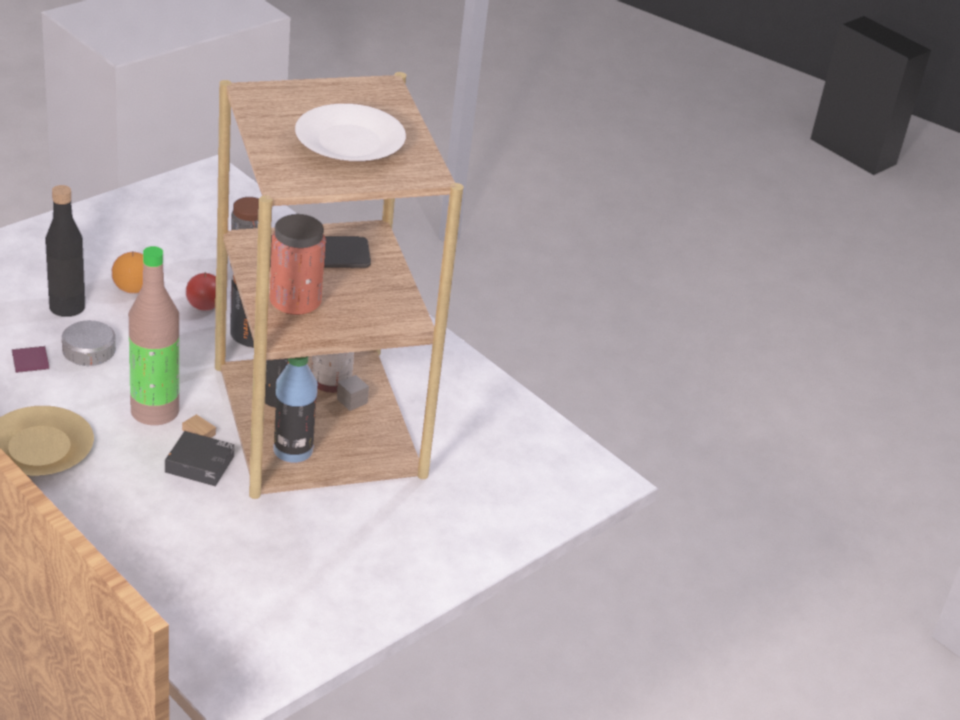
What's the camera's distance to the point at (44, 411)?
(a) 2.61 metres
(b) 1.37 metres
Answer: a
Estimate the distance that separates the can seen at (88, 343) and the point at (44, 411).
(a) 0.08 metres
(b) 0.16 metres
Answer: b
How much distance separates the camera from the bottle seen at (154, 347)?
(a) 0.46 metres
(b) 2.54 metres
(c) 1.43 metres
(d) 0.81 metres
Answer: b
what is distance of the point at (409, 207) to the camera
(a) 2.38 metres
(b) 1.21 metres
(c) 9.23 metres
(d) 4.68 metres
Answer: d
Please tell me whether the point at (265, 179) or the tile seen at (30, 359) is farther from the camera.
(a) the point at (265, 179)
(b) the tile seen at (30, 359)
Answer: b
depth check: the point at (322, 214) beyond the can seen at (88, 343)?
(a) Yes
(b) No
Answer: a
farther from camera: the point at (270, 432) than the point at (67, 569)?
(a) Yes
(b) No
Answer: a
